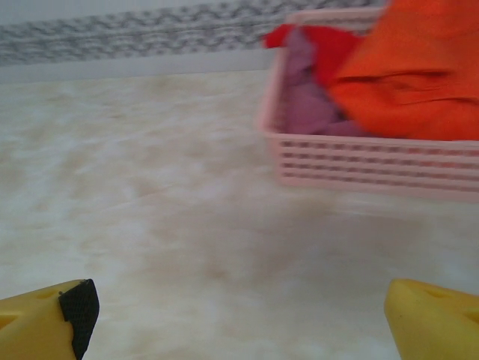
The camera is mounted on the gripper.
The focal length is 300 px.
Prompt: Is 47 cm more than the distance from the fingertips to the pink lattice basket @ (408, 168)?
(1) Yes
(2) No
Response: 1

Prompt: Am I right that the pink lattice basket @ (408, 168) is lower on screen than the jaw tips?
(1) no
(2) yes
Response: 1

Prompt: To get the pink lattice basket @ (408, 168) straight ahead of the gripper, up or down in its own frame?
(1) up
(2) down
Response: 2

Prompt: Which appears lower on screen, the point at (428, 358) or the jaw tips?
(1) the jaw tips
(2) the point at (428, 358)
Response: 2

